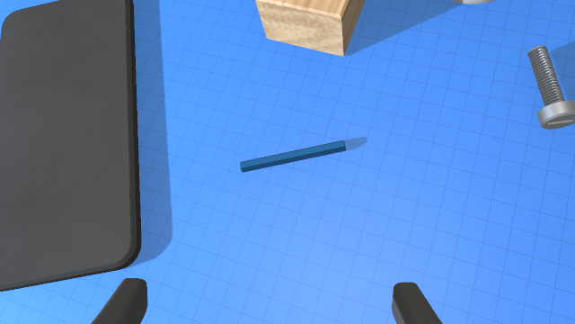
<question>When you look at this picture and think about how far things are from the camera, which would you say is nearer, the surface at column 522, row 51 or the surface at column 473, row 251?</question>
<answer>The surface at column 473, row 251.</answer>
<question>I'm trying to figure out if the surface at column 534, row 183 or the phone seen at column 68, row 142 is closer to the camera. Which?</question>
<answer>The surface at column 534, row 183.</answer>
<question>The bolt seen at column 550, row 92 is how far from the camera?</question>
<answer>19.8 cm.</answer>
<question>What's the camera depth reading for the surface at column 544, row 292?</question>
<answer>18.0 cm.</answer>
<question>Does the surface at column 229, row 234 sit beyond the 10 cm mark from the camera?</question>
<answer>Yes.</answer>
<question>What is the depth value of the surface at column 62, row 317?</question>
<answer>20.4 cm.</answer>
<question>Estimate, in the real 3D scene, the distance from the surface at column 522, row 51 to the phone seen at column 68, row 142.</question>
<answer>22.1 cm.</answer>
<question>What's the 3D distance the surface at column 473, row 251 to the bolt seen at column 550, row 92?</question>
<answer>7.6 cm.</answer>
